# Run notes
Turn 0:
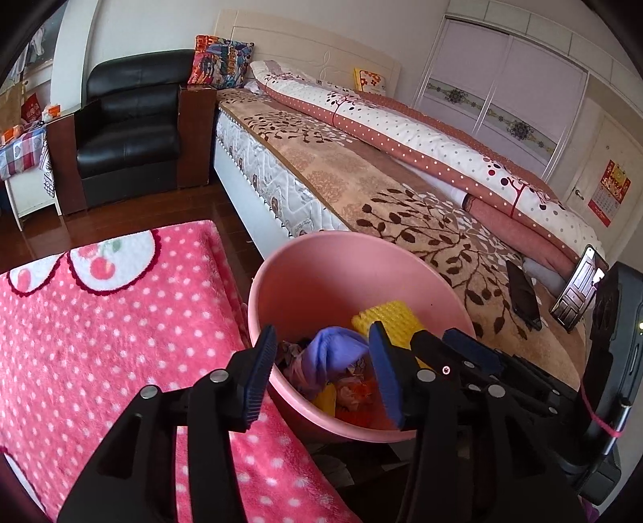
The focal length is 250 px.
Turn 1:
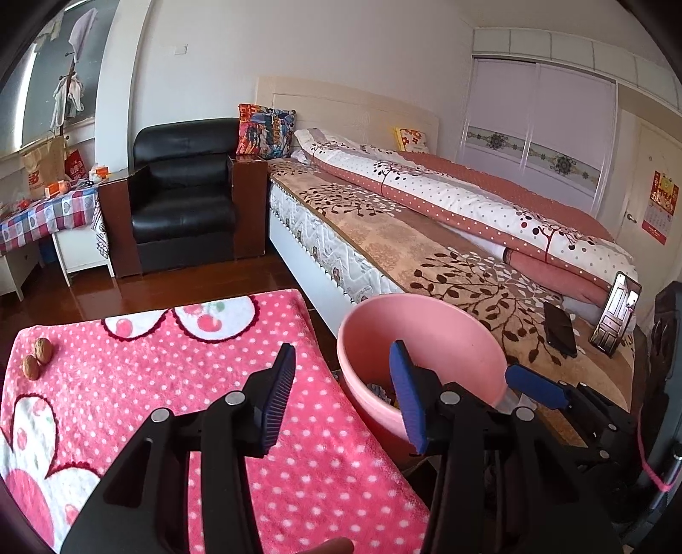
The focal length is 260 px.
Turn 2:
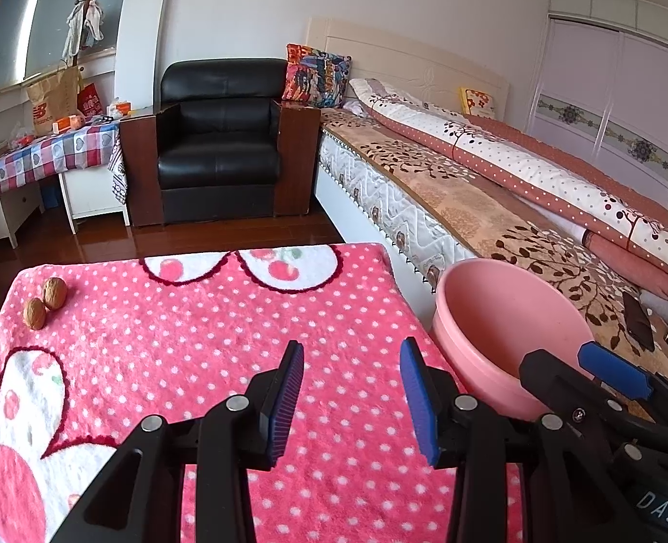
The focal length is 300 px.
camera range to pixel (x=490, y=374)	8.7 inches
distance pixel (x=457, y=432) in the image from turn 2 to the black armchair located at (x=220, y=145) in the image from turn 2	55.2 inches
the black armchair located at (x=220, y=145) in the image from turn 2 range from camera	47.2 inches
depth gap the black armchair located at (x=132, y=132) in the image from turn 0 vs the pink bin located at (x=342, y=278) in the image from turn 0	19.0 inches
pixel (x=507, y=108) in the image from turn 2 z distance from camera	82.1 inches
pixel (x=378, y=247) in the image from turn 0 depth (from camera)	11.5 inches
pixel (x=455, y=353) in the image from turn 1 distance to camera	15.1 inches
